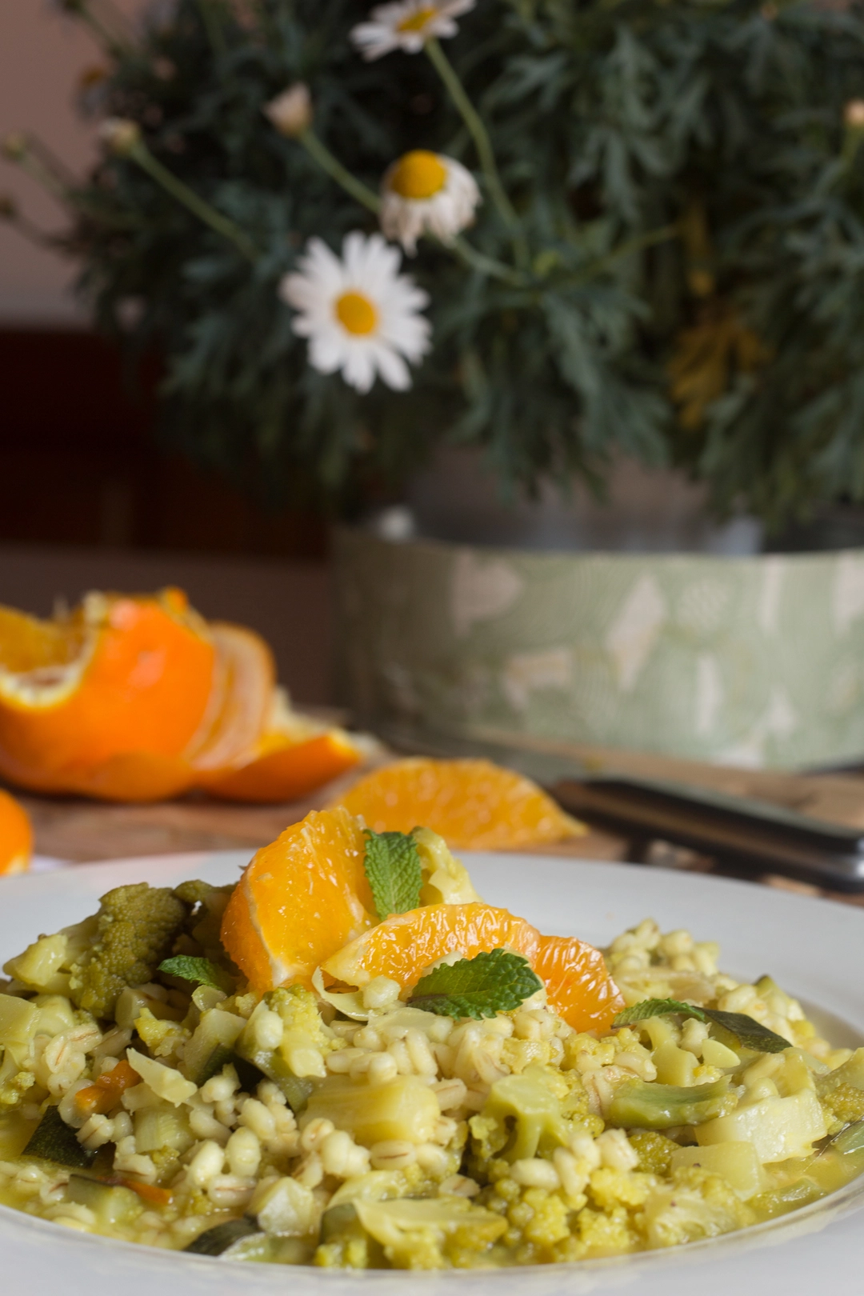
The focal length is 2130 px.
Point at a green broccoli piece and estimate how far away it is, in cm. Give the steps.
Position in the image: (126, 945)
Edge pixels: (81, 1007), (167, 888)
Span in the image = √((167 - 81)² + (1007 - 888)²) = 147 px
Physical span ≈ 2.9 cm
Distance from the camera = focal length · physical span / span in the image = 2130 · 2.9 / 147 = 42.0 cm
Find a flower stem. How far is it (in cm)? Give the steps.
Position in the image: (478, 143)
Edge pixels: (434, 39), (527, 262)
Span in the image = √((527 - 434)² + (262 - 39)²) = 242 px
Physical span ≈ 7.5 cm
Distance from the camera = focal length · physical span / span in the image = 2130 · 7.5 / 242 = 66.0 cm
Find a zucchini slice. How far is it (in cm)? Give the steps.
Position in the image: (223, 1237)
Edge pixels: (186, 1251), (257, 1221)
Span in the image = √((257 - 186)² + (1251 - 1221)²) = 77 px
Physical span ≈ 1.3 cm
Distance from the camera = focal length · physical span / span in the image = 2130 · 1.3 / 77 = 36.0 cm
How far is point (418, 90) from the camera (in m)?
0.750
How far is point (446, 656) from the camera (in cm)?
75.7
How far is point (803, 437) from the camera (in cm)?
73.7
